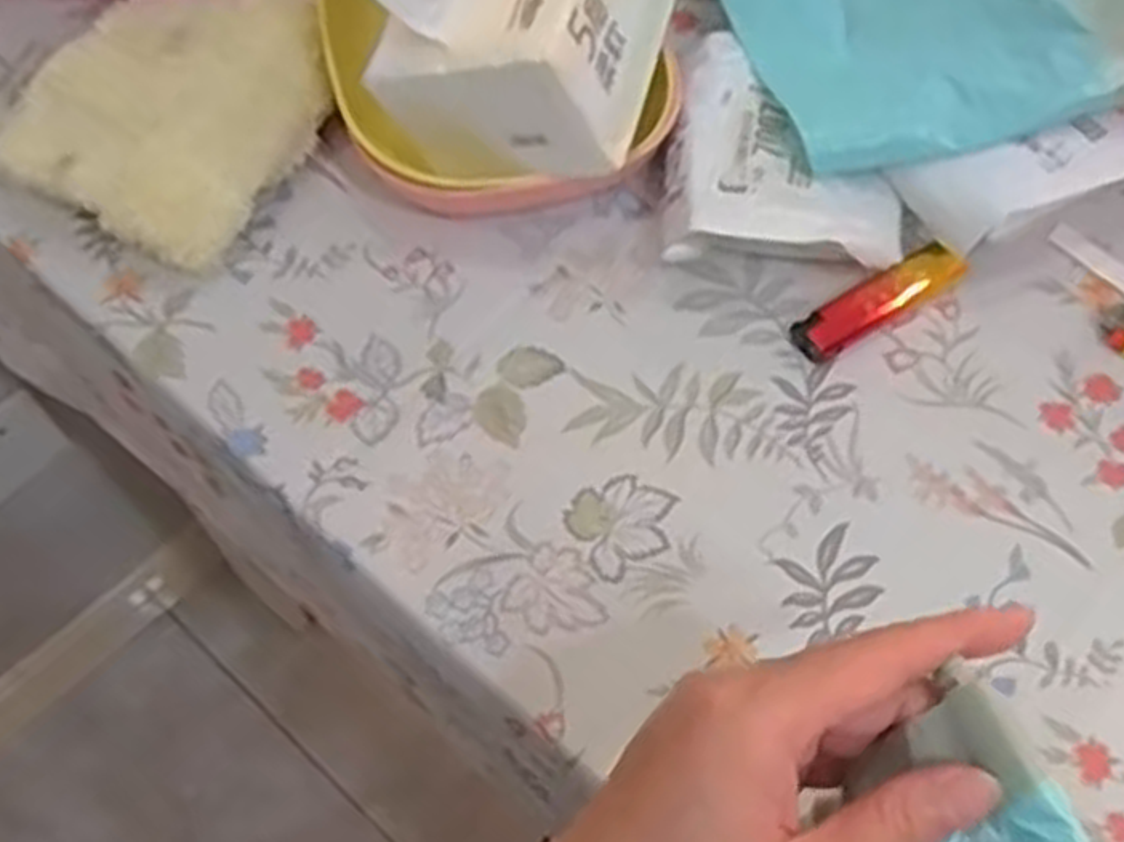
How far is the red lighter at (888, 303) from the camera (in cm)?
48.8
